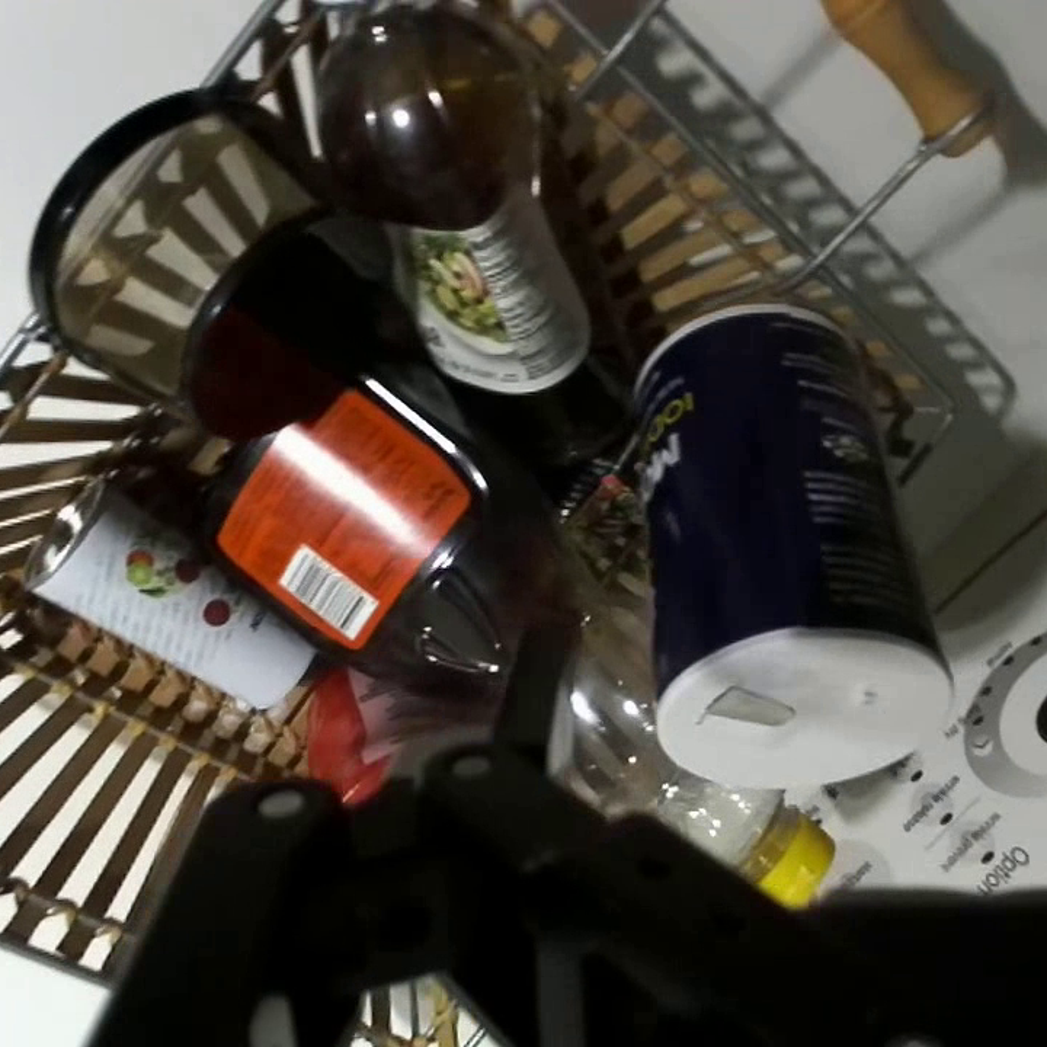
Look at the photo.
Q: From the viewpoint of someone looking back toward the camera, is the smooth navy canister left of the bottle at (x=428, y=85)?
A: Yes.
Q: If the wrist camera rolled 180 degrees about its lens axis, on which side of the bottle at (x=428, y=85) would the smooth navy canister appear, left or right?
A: Left.
